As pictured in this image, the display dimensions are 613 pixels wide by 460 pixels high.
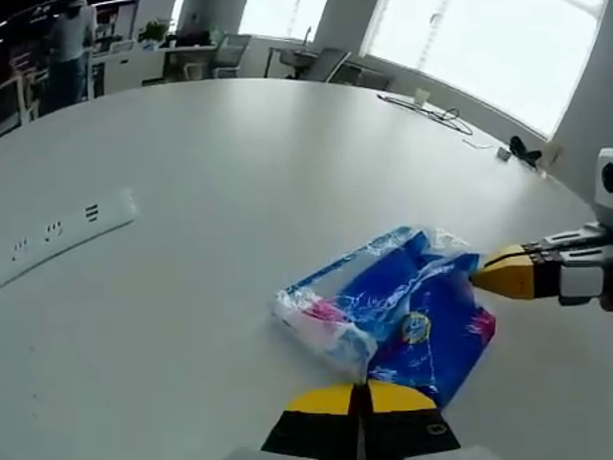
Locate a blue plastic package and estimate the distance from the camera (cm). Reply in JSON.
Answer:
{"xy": [387, 314], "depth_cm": 12.4}

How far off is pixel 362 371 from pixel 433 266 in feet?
0.260

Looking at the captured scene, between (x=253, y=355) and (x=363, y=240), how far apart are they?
134mm

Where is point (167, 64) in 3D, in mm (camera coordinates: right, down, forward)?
(-2837, -3184, 4284)

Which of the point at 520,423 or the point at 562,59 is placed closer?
the point at 520,423

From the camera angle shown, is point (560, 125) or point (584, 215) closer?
point (584, 215)

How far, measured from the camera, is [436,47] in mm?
1700

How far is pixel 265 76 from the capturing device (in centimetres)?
259.5

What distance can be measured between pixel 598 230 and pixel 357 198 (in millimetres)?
233

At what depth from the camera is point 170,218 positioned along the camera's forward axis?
0.208m

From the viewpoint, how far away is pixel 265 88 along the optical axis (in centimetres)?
67.9

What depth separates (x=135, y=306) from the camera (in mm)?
141

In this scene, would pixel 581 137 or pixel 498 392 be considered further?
pixel 581 137

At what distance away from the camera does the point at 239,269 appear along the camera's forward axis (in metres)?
0.181

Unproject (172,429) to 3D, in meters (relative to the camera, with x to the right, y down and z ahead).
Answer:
(-0.067, 0.086, 0.094)

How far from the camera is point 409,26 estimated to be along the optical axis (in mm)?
1782

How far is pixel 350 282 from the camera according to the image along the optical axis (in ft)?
0.475

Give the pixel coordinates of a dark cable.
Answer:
(428, 110)

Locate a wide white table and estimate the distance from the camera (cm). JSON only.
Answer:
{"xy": [194, 181], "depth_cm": 25.7}

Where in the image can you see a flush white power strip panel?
(40,241)

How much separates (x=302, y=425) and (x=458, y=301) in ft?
0.386
